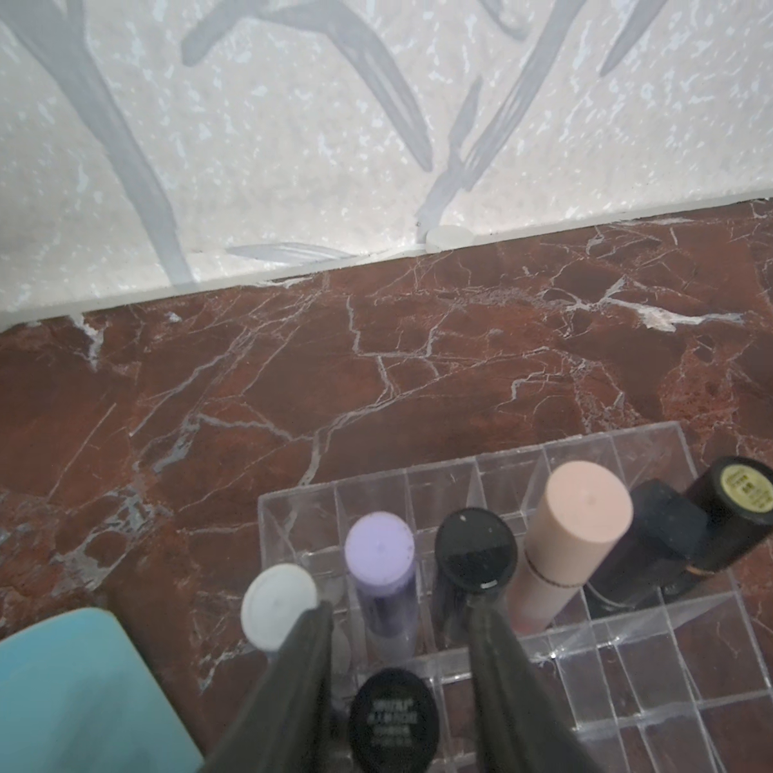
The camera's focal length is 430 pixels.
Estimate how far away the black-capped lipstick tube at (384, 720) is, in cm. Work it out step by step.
Physical span ≈ 2.0 cm
Edges: (348, 720), (439, 720)
Apparent span = 439 - 348 = 91 px
Distance = focal length * physical span / apparent span = 430 * 2.0 / 91 = 9.5 cm
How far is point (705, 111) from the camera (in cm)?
34.6
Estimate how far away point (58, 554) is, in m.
0.21
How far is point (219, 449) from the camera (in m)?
0.24
